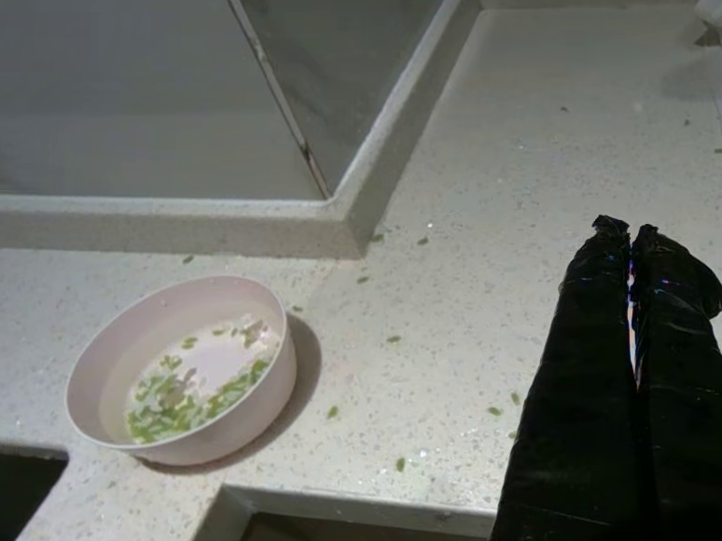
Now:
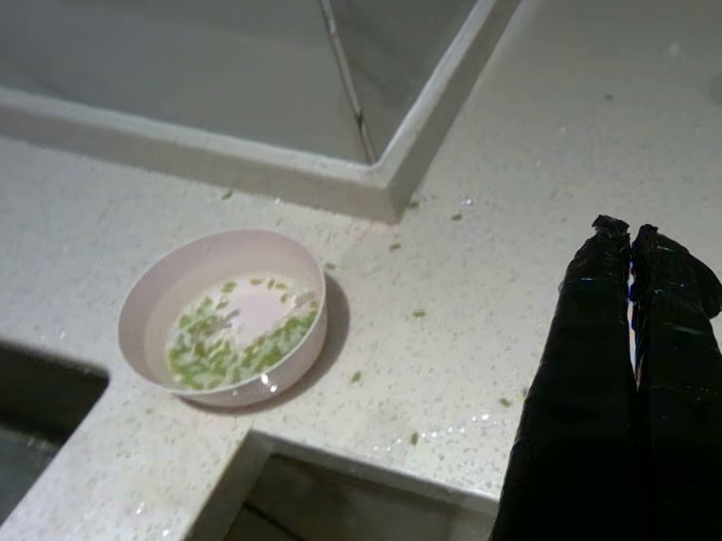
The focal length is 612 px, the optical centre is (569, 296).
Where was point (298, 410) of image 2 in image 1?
[273, 456]
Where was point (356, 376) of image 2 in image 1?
[333, 411]
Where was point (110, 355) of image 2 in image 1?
[68, 434]
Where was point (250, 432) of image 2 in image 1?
[222, 488]
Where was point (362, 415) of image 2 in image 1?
[342, 450]
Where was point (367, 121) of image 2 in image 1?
[314, 154]
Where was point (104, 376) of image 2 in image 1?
[64, 457]
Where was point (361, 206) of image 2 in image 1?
[323, 245]
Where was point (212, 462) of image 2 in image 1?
[182, 526]
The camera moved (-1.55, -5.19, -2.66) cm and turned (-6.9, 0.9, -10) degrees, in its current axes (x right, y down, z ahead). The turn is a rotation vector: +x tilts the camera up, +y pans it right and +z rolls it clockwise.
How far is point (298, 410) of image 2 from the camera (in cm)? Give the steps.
In image 1: (273, 456)
Lens distortion: small
Corrected for the turn = (273, 456) rotated by (6.9, -0.9, 10) degrees = (250, 327)
Parallax in y = 327 - 410 = -83 px
Pixels from centre = 327 - 296 = 31 px
Depth = (focal length * move down - pixels from centre * move ahead) / parallax = (612 * (-5.19) - 31 * (-2.66)) / (-83) = (-3176.28 - (-82.46)) / (-83) = -3093.82 / (-83) = 37.3 cm
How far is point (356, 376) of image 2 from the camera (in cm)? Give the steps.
In image 1: (333, 411)
Lens distortion: small
Corrected for the turn = (333, 411) rotated by (6.9, -0.9, 10) degrees = (315, 294)
Parallax in y = 294 - 376 = -82 px
Pixels from centre = 294 - 296 = -2 px
Depth = (focal length * move down - pixels from centre * move ahead) / parallax = (612 * (-5.19) - (-2) * (-2.66)) / (-82) = (-3176.28 - 5.32) / (-82) = -3181.6 / (-82) = 38.8 cm
